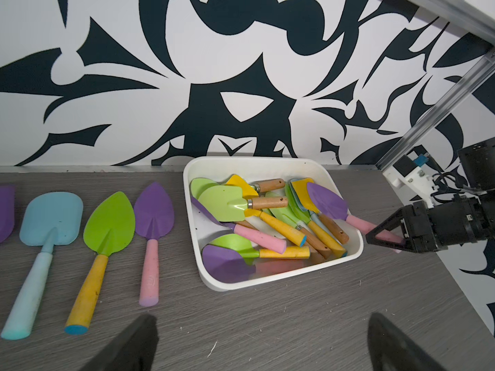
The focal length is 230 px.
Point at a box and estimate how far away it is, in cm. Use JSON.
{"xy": [255, 169], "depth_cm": 53.0}
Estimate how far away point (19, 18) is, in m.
0.281
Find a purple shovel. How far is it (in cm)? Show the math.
Position in the image: (152, 208)
Edges: (152, 183), (158, 292)
Size in pixels = sqrt((158 - 152)^2 + (292 - 183)^2) = 109 px
Physical size ≈ 19.9 cm
Distance = focal length * physical size / size in pixels = 230 * 19.9 / 109 = 42.0 cm
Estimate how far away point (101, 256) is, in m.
0.355
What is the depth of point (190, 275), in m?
0.399
